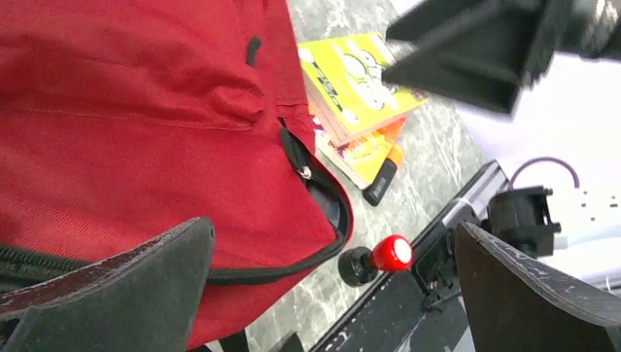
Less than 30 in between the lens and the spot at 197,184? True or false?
True.
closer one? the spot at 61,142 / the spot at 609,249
The spot at 61,142.
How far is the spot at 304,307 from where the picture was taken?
Approx. 15.8 in.
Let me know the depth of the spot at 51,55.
Approx. 10.9 in.
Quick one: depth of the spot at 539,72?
Approx. 9.7 in.
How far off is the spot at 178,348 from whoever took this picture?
Approx. 4.9 in.
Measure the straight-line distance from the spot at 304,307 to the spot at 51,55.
Approx. 11.2 in.
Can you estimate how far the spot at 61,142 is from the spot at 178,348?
Approx. 8.5 in.
